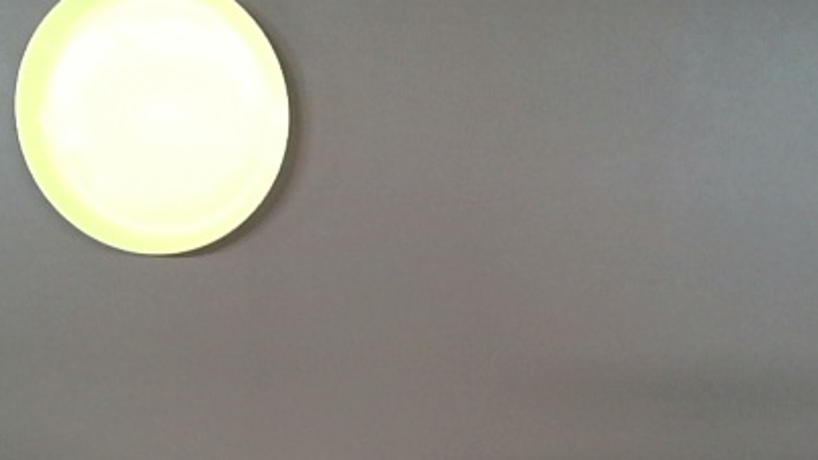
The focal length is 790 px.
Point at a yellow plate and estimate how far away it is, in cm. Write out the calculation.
Position in the image: (152, 107)
Endpoints: (52, 11), (253, 212)
Size in pixels = √((253 - 52)² + (212 - 11)²) = 284 px
Actual size ≈ 18.7 cm
Depth = focal length · actual size / size in pixels = 790 · 18.7 / 284 = 52.0 cm
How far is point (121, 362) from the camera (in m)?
0.580
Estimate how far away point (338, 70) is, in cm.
53.6
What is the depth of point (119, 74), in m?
0.539
